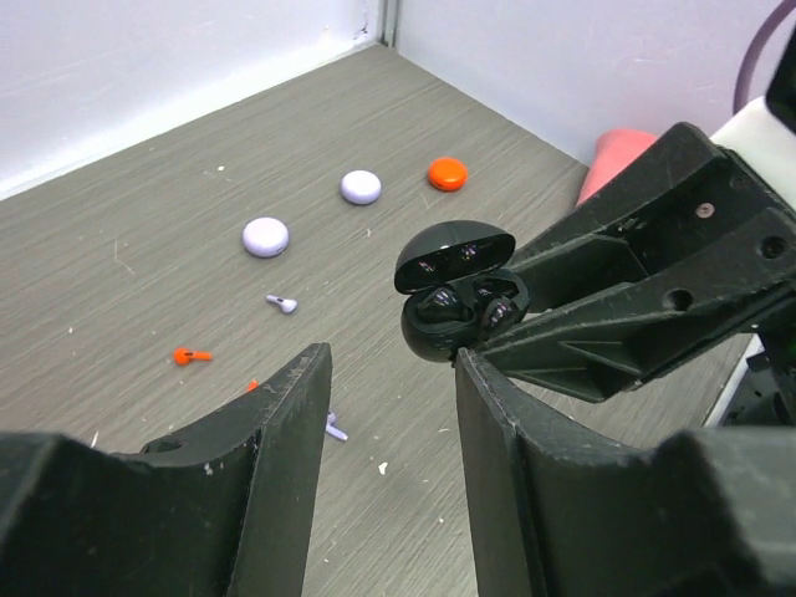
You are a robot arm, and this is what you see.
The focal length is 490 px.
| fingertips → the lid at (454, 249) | 44 millimetres |
